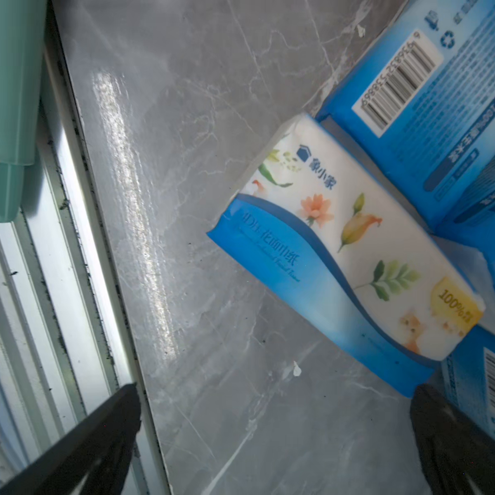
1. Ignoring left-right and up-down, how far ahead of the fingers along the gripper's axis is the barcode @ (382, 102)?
Roughly 0.085 m
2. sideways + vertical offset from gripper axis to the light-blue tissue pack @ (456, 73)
0.086 m to the right / 0.097 m up
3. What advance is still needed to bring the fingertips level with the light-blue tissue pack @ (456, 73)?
Roughly 0.094 m
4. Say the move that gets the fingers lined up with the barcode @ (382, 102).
0.049 m to the right / 0.085 m up
